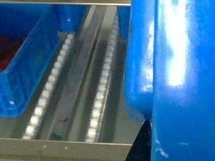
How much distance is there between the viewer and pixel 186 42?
0.069 meters

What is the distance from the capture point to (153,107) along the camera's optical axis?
68mm

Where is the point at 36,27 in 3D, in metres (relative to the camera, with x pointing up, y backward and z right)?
(0.170, -1.061, -0.223)

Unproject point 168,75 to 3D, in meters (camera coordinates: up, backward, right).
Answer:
(0.001, -0.069, 0.013)

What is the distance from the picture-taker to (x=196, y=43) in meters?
0.069

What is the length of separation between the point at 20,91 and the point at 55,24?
311 millimetres

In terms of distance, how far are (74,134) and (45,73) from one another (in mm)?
353

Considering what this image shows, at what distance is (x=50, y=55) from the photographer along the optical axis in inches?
45.61

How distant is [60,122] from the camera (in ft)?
2.942

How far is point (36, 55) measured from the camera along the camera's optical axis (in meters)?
1.067

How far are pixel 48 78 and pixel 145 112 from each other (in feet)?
3.440

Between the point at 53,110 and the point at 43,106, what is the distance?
1.20 inches

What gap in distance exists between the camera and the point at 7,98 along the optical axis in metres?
0.968

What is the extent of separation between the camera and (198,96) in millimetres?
66

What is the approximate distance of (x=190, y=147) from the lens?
2.56 inches

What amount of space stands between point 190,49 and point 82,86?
2.928ft

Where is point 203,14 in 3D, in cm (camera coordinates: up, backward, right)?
(1.4, -7.0, 2.1)
